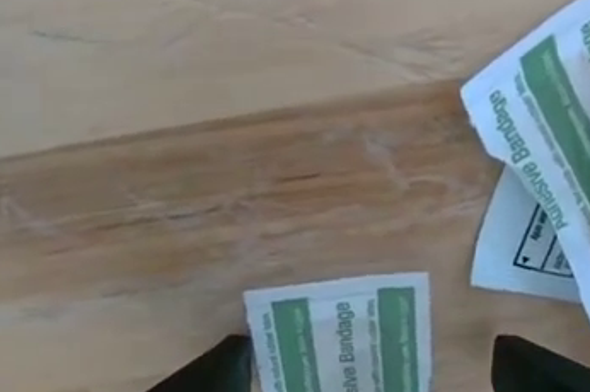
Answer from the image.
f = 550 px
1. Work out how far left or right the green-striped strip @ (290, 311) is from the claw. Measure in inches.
left 0.6 in
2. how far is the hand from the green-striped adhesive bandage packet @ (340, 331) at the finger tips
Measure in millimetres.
18 mm
